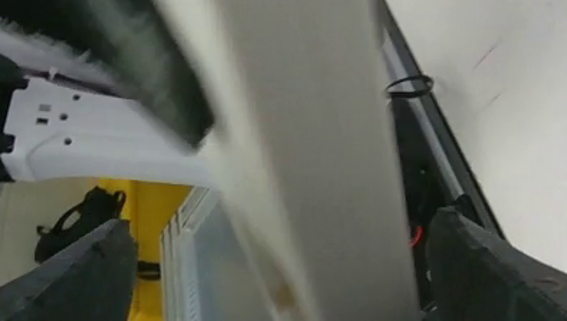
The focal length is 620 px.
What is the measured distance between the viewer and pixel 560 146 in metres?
0.431

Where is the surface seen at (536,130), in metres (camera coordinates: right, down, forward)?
(0.186, -0.022, 0.454)

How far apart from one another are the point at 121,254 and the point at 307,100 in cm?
7.7

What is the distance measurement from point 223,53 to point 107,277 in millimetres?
74

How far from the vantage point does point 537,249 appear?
426 mm

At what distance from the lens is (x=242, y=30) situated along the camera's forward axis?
0.221 feet

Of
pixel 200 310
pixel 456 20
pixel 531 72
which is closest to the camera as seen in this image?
pixel 531 72

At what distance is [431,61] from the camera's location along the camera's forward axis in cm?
57.8

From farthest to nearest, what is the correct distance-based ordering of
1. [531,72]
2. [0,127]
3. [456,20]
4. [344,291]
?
1. [456,20]
2. [531,72]
3. [0,127]
4. [344,291]

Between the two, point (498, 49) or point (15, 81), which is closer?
point (15, 81)

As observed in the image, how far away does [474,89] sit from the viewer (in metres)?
0.519

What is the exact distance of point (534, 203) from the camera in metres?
0.437

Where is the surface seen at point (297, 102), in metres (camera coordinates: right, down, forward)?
(0.002, -0.007, 0.075)

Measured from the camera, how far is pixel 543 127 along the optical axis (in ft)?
1.469

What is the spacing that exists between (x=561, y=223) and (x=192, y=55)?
0.394 m

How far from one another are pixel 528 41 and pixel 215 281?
0.524m

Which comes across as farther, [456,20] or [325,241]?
[456,20]

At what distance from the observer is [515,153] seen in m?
0.464

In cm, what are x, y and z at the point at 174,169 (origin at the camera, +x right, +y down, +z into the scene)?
(-8.0, 0.6, 46.0)

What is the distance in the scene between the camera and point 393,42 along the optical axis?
63.7cm

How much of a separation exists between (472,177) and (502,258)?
40.3 cm

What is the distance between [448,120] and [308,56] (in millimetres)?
485

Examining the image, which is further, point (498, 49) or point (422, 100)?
point (422, 100)
